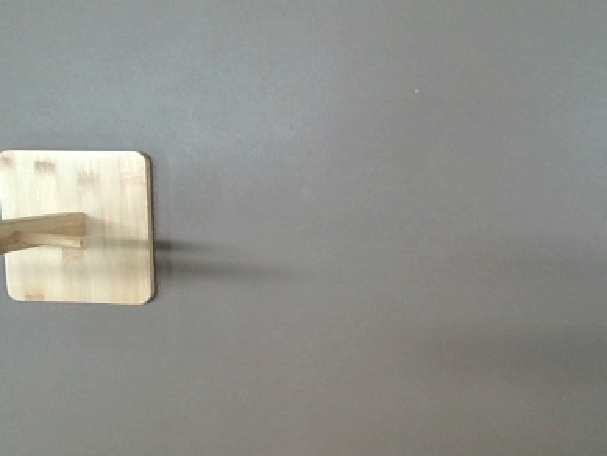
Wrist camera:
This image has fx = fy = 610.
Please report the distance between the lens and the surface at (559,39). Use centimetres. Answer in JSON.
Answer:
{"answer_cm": 58.6}
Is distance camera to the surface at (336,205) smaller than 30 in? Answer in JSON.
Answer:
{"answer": true}
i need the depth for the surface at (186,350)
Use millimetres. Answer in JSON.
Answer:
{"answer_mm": 659}
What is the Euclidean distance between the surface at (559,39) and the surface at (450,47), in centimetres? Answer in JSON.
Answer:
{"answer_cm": 10.6}
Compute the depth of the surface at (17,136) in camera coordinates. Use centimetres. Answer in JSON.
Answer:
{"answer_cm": 66.0}
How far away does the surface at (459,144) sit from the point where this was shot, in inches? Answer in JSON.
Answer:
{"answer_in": 23.9}
